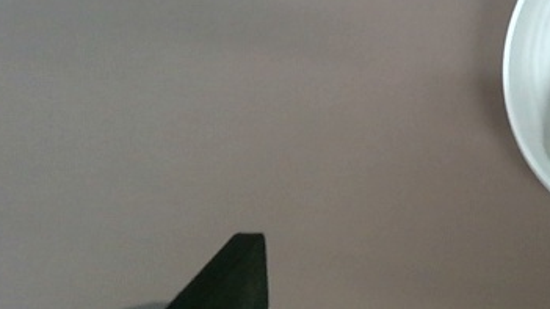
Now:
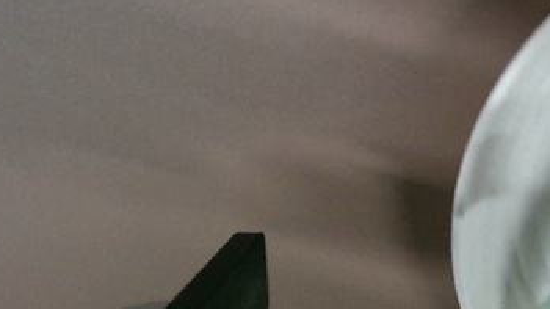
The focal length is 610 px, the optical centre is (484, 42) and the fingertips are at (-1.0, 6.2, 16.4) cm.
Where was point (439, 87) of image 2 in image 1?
[488, 21]
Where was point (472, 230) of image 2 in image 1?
[517, 98]
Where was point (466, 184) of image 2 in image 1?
[508, 73]
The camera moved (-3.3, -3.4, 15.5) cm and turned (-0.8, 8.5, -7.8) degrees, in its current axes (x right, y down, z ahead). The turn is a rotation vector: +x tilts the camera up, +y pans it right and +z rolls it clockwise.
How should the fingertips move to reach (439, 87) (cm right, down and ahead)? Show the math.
In image 1: (488, 21)
Lens distortion: small
Corrected for the turn = (488, 21) rotated by (0.8, -8.5, 7.8) degrees = (401, 7)
Parallax in y = 7 - 87 = -80 px
Pixels from centre = 7 - 42 = -35 px
Depth = (focal length · move down - pixels from centre · move ahead) / parallax = (610 · (-3.4) - (-35) · 15.5) / (-80) = (-2074 - (-542.5)) / (-80) = -1531.5 / (-80) = 19.1 cm
Right of the camera = (x - centre x) · depth / focal length = (439 - 484) · 19.1 / 610 = -1.4 cm
Down from the camera = (y - centre y) · depth / focal length = (87 - 42) · 19.1 / 610 = 1.4 cm
Offset = (right, down, depth) - fingertips = (-1.4, 1.4, 19.1) - (-1.0, 6.2, 16.4) = (-0.4, -4.8, 2.7) cm
Would the fingertips close on that exact spot? no
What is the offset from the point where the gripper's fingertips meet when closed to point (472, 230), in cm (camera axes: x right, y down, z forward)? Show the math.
In image 1: (517, 98)
Lens distortion: small
Corrected for the turn = (517, 98) rotated by (0.8, -8.5, 7.8) degrees = (419, 87)
Parallax in y = 87 - 230 = -143 px
Pixels from centre = 87 - 42 = 45 px
Depth = (focal length · move down - pixels from centre · move ahead) / parallax = (610 · (-3.4) - 45 · 15.5) / (-143) = (-2074 - 697.5) / (-143) = -2771.5 / (-143) = 19.4 cm
Right of the camera = (x - centre x) · depth / focal length = (472 - 484) · 19.4 / 610 = -0.4 cm
Down from the camera = (y - centre y) · depth / focal length = (230 - 42) · 19.4 / 610 = 6.0 cm
Offset = (right, down, depth) - fingertips = (-0.4, 6.0, 19.4) - (-1.0, 6.2, 16.4) = (0.6, -0.2, 3.0) cm
Would the fingertips close on that exact spot? no
